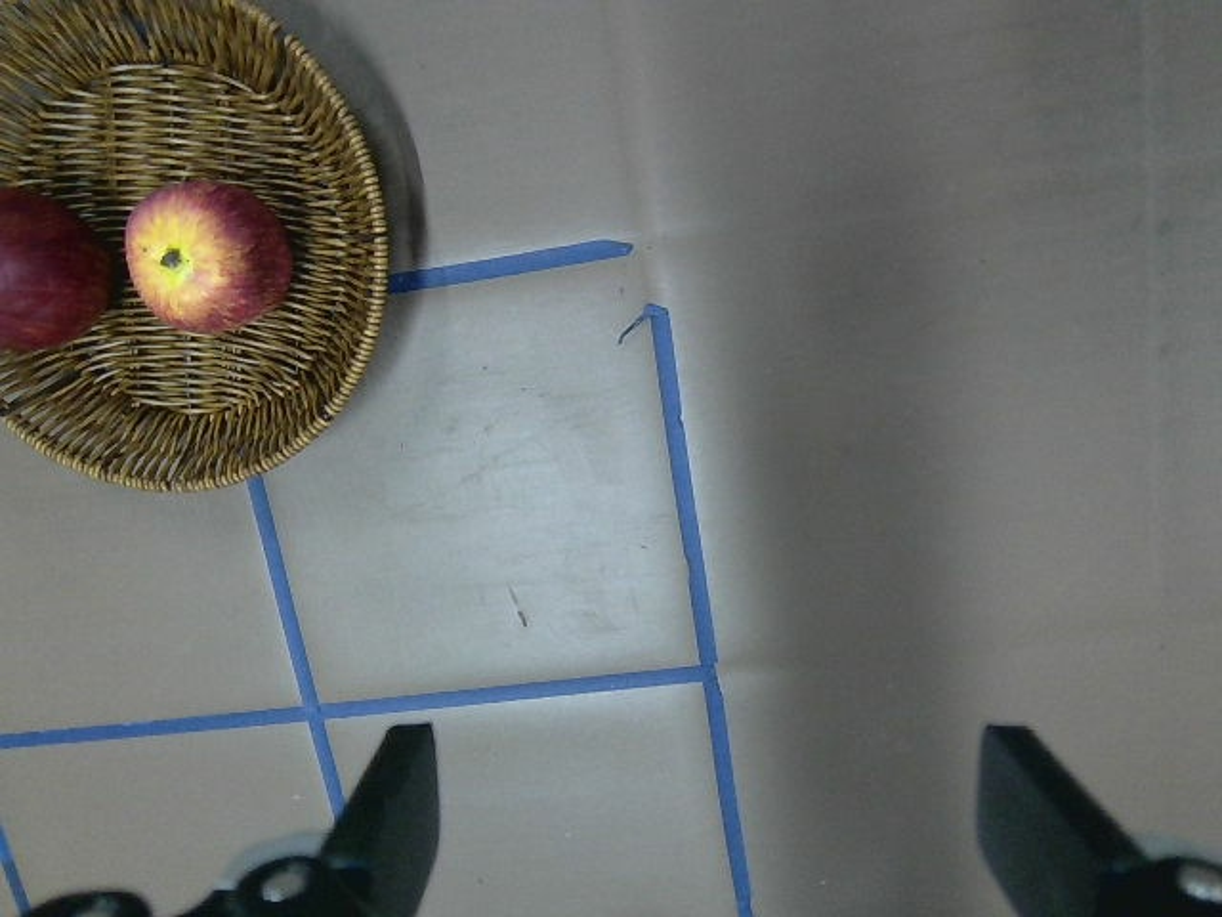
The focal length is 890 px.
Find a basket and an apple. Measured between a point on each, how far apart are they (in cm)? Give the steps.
Basket: at (128, 96), depth ≈ 44.8 cm
Apple: at (205, 247), depth ≈ 39.4 cm
Gap in the image plane ≈ 11.0 cm
Depth gap = 44.8 - 39.4 = 5.4 cm
Straight-line distance = √(gap in the image plane² + depth gap²) = √(11.0² + 5.4²) = 12.3 cm
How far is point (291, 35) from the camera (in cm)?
39.8
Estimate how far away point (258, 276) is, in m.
0.412
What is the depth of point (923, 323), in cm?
44.1
